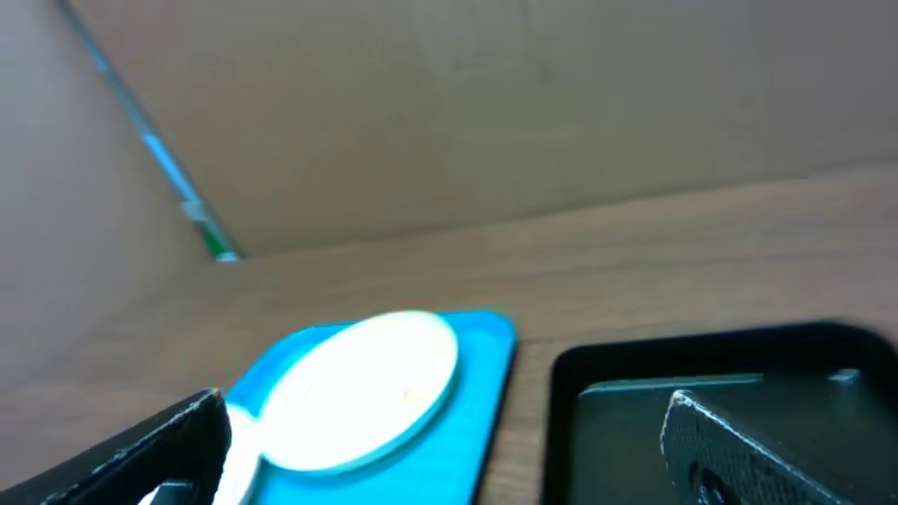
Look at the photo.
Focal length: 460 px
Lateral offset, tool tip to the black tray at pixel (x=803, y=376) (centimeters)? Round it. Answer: right by 22
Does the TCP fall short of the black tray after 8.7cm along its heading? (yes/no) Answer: yes
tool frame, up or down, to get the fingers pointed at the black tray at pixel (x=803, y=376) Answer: down
